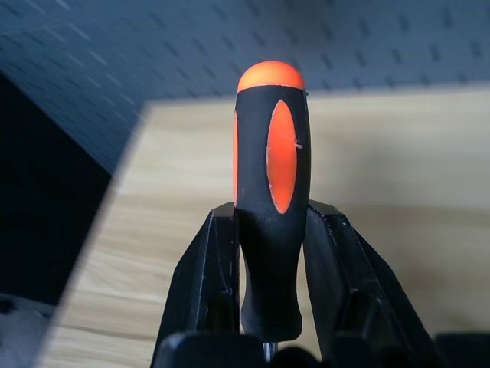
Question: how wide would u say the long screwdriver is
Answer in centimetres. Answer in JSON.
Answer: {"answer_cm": 2.3}

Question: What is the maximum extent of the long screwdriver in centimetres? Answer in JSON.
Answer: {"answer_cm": 9.0}

